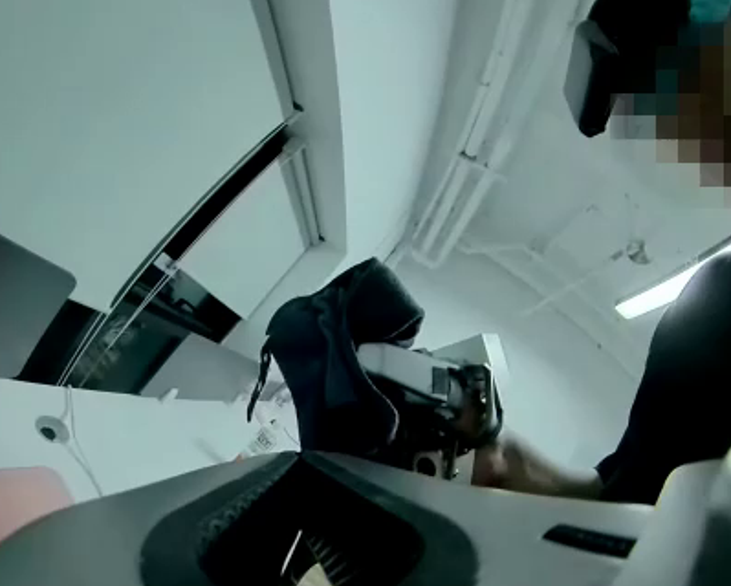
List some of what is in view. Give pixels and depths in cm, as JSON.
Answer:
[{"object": "cloth", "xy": [341, 356], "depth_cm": 16.0}]

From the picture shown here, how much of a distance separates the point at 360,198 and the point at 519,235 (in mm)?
2225

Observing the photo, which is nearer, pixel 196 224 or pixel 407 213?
pixel 196 224

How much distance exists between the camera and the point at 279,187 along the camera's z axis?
1.014 metres

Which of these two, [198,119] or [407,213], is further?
[407,213]

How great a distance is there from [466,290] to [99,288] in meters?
2.914

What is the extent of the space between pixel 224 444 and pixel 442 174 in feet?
6.894

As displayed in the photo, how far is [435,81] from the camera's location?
126.3 cm

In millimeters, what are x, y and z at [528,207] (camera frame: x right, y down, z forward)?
(1526, -793, 2489)

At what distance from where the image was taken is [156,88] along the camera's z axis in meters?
0.393

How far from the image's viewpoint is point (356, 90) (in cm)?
76.9

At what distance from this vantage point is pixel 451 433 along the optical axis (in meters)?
0.201

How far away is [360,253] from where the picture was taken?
177.0 cm

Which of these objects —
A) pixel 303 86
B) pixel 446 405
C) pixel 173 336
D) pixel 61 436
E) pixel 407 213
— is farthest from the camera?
pixel 407 213

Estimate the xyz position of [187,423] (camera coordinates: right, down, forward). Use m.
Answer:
(-0.522, 0.397, 0.657)

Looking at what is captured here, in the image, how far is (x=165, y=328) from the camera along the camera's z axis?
3.010 feet

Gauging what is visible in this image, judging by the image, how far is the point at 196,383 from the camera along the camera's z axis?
2.495 feet

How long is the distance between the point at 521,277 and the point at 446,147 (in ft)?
5.709
